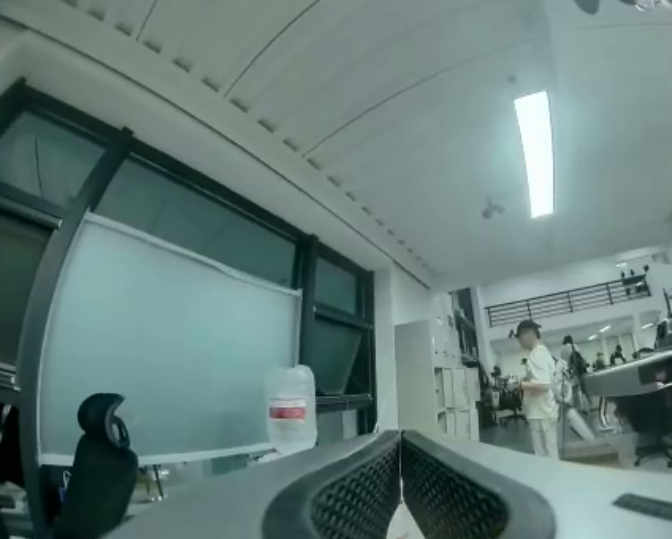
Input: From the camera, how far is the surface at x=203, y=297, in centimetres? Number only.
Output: 152
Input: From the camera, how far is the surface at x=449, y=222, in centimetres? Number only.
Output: 245
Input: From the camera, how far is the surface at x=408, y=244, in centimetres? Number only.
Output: 291
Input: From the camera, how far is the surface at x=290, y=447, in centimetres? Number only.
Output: 101
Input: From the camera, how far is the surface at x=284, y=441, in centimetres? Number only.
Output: 102
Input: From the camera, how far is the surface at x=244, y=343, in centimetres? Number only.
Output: 162
